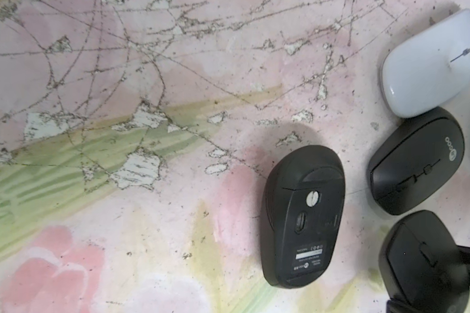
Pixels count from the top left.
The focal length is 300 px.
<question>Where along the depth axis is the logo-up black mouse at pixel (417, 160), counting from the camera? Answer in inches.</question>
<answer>9.2 inches</answer>
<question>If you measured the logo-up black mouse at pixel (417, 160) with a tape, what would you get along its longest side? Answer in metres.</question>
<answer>0.089 metres</answer>
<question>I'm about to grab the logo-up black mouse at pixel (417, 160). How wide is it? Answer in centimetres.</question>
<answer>5.9 centimetres</answer>
